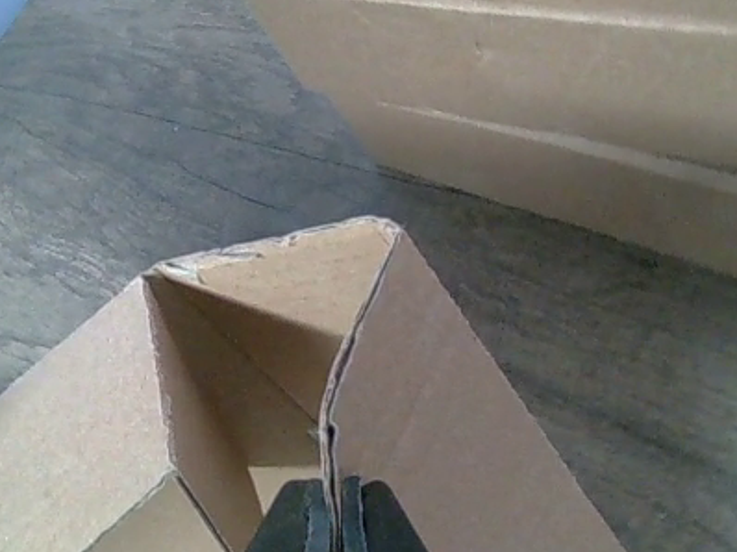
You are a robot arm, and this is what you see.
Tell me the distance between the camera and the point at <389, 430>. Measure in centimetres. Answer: about 10.1 centimetres
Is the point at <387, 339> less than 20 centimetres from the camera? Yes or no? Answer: yes
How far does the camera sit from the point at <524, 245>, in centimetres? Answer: about 30.8 centimetres
